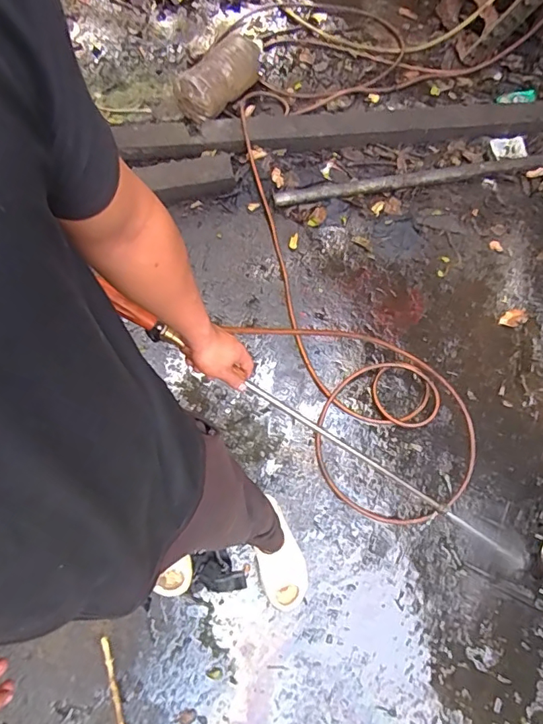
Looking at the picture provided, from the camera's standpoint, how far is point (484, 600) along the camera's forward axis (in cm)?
127.0

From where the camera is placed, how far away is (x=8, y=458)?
25.2 centimetres

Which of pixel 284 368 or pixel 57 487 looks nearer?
pixel 57 487

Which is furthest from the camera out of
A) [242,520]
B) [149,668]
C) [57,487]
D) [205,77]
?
[205,77]

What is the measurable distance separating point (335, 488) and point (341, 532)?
0.115m

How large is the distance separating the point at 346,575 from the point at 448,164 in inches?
56.15

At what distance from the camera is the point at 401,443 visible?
1.402m

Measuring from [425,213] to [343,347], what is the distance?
58.5 cm

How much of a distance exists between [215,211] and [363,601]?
126.5 cm

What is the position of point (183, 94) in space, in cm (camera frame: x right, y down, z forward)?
(-30.2, -91.6, 165.6)

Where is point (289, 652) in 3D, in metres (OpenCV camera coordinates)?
(0.045, 0.727, 1.208)

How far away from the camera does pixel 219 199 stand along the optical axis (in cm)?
162.0

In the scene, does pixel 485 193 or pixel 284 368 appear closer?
pixel 284 368

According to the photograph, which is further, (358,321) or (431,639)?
(358,321)

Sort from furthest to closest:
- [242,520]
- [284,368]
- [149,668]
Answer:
1. [284,368]
2. [149,668]
3. [242,520]

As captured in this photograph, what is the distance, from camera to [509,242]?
1.645 meters

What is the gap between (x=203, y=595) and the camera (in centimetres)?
124.0

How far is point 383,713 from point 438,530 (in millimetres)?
459

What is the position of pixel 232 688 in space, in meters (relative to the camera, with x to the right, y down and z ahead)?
(-0.096, 0.796, 1.178)

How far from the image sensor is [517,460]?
1.400 meters

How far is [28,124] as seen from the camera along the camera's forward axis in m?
0.212

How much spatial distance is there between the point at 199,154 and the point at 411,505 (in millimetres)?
1313

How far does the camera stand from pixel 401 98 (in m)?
1.838
